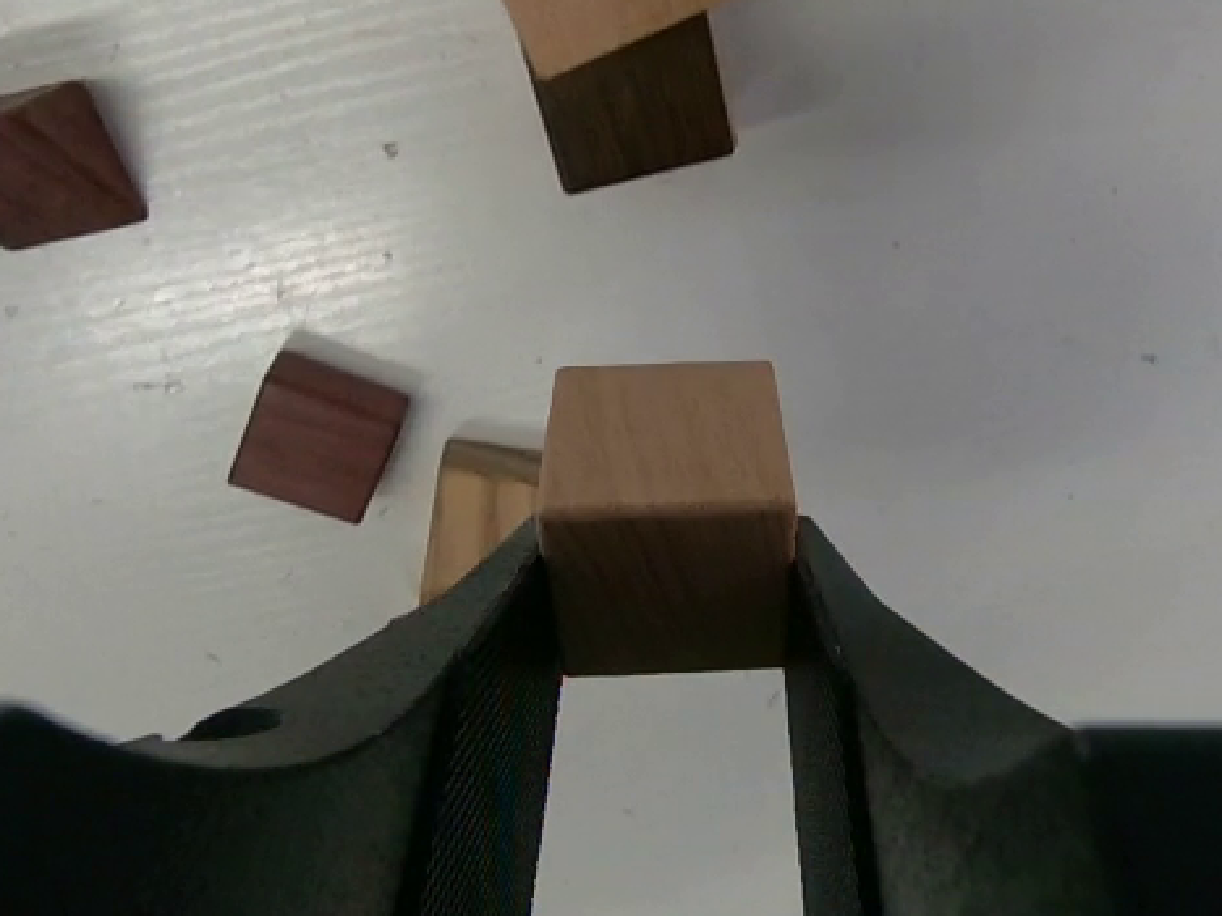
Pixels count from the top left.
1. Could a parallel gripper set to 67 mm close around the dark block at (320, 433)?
yep
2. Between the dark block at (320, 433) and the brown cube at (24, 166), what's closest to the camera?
the brown cube
